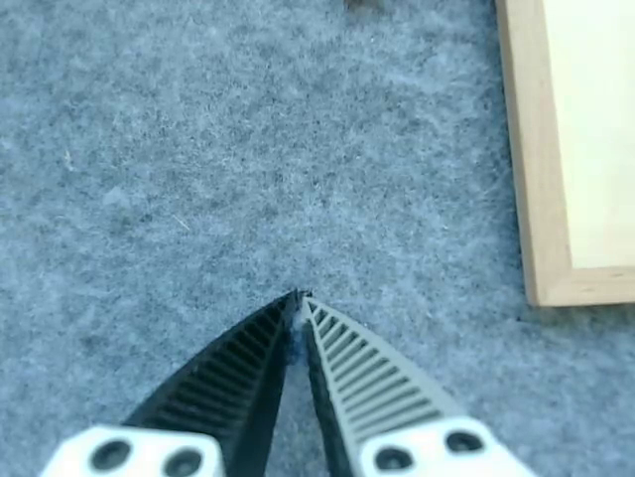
Looking through the camera, the spot at (53, 216) is about 138 mm away.
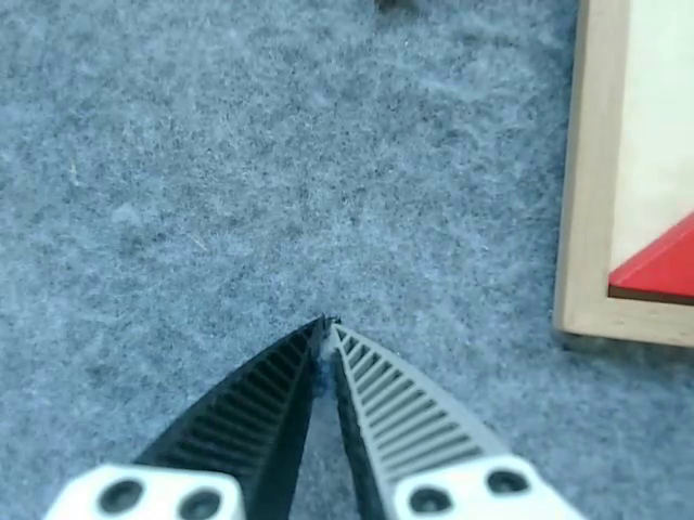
Looking through the camera, the spot at (24, 447) is about 135 mm away.
